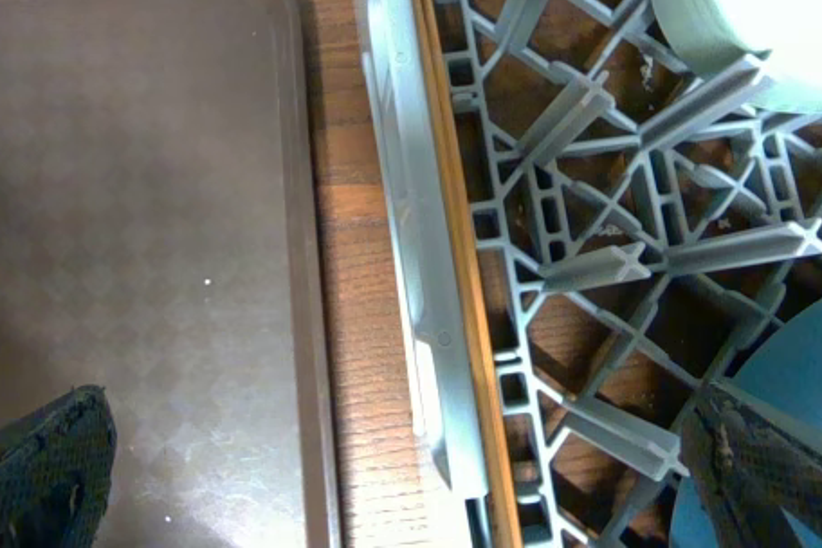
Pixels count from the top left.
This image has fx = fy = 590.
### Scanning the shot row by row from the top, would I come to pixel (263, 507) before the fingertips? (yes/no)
No.

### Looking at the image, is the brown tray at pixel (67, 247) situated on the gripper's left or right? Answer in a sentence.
For alignment with the brown tray at pixel (67, 247), the direction of travel is left.

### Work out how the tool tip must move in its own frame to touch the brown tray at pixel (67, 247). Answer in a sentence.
Using the gripper's own axes, the move from the fingertips to the brown tray at pixel (67, 247) is 14.3 cm left, 4.6 cm down and 15.5 cm forward.

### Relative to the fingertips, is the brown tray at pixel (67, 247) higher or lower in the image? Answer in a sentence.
In the image, the brown tray at pixel (67, 247) appears higher than the fingertips.

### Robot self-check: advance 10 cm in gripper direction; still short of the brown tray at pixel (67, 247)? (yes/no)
Yes

